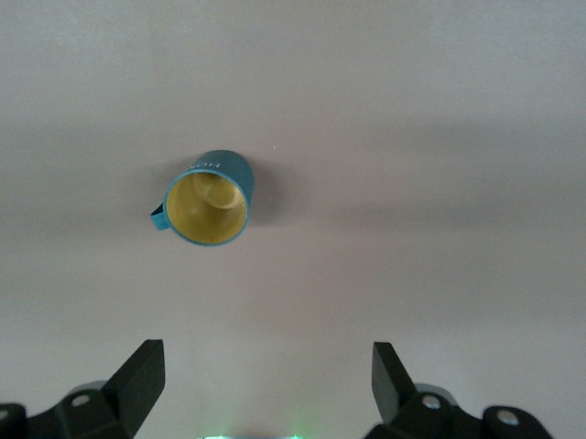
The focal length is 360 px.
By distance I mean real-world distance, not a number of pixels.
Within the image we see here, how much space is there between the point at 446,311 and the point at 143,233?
0.438 m

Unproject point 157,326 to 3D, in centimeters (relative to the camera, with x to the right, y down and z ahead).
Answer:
(-20.5, 15.8, 52.3)

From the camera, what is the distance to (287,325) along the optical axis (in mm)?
523

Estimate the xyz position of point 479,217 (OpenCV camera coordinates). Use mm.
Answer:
(236, -5, 453)

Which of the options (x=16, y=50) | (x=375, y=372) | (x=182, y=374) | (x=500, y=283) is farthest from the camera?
(x=182, y=374)

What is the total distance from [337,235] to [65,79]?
1.184 feet

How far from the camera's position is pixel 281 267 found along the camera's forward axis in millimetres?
483

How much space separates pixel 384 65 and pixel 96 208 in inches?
15.12

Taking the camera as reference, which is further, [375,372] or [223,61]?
[223,61]

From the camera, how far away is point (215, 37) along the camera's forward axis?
1.204 ft

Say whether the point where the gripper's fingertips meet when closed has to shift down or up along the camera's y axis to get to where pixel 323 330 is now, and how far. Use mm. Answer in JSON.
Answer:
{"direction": "down", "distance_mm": 104}

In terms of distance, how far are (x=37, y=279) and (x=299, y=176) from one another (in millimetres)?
393

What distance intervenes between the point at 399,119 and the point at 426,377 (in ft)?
1.363

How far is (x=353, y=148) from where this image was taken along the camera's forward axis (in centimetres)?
41.6

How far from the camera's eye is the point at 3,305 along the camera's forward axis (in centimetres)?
50.5

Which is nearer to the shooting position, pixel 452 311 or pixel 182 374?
pixel 452 311

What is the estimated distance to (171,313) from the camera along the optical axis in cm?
51.3

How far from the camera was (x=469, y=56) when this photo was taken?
0.375 metres

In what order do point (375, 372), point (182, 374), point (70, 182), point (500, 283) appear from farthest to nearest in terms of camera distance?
1. point (182, 374)
2. point (500, 283)
3. point (70, 182)
4. point (375, 372)

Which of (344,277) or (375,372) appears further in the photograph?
(344,277)

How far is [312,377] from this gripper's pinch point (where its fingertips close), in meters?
0.448

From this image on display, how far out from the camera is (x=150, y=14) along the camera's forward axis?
0.358m

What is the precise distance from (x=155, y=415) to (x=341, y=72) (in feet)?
2.021

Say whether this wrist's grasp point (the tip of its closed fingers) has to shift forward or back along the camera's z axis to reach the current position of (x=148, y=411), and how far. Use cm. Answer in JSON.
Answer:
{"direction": "back", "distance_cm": 3.2}

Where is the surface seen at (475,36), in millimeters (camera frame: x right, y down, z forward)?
(189, -194, 368)

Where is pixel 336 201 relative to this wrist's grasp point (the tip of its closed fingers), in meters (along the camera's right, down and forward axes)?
(0.062, -0.084, 0.280)

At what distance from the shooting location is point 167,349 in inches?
21.34
